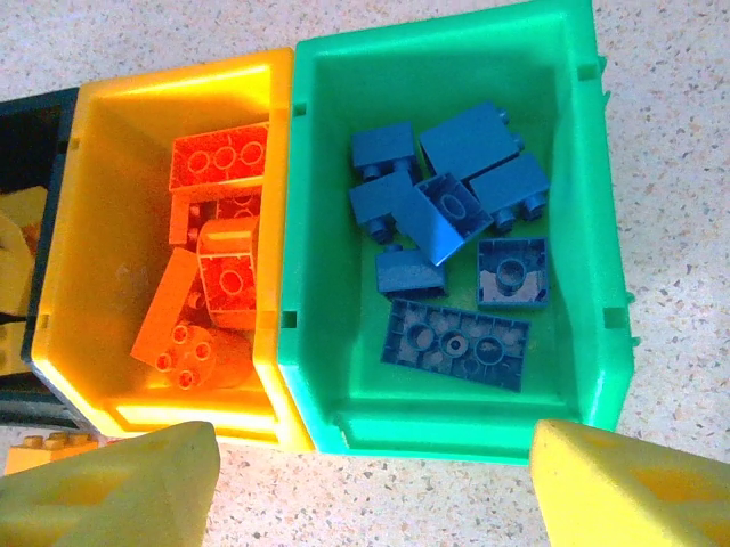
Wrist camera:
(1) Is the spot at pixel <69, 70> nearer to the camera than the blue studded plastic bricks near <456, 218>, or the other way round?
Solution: Looks like the blue studded plastic bricks near <456, 218>.
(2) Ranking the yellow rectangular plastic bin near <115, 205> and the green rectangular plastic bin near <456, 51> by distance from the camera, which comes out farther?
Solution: The yellow rectangular plastic bin is further.
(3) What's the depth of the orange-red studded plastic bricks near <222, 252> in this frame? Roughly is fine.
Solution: Somewhere near 9 inches.
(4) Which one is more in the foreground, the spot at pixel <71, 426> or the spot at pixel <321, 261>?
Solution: The spot at pixel <321, 261> sits closer.
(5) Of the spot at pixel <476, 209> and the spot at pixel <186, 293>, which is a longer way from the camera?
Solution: The spot at pixel <186, 293>.
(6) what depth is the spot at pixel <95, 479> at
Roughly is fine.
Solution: 3 inches.
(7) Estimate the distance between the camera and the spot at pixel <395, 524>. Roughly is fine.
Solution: It's about 9 inches away.
